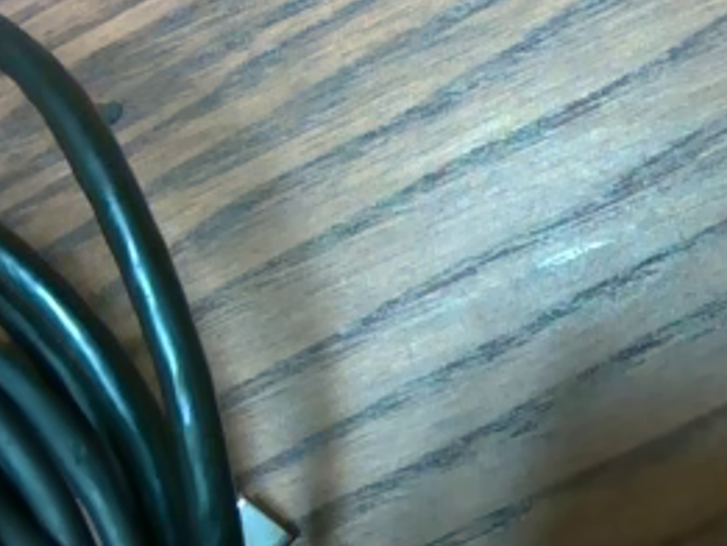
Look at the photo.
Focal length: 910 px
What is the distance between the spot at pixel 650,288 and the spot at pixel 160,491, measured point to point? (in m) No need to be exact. The distance is about 0.06 m.
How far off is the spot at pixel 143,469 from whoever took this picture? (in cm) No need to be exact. It's 10 cm away.
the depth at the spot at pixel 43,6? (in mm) Looks like 128 mm.
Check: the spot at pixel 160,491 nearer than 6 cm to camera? no
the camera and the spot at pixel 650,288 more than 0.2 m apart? no
